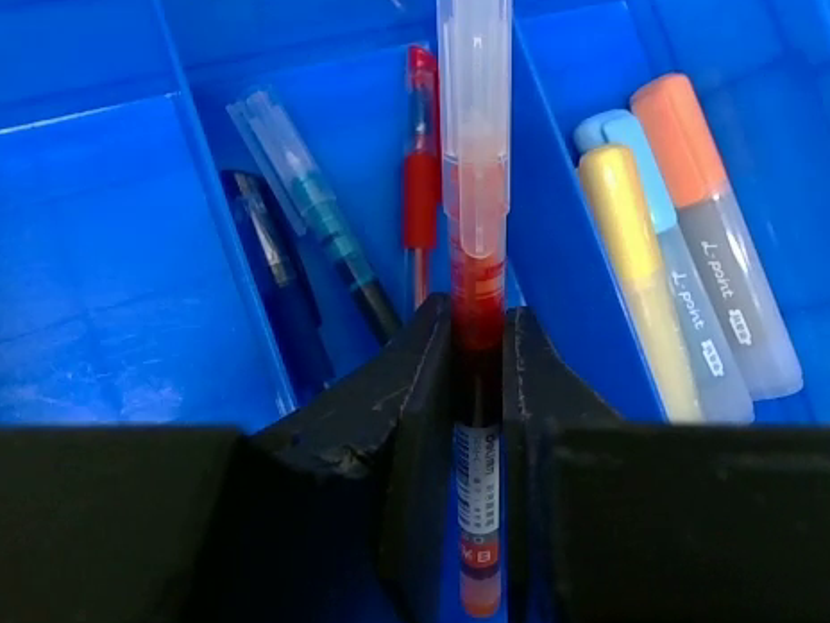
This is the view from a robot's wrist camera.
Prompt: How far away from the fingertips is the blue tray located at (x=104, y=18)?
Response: about 0.105 m

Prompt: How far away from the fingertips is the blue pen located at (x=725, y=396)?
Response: about 0.120 m

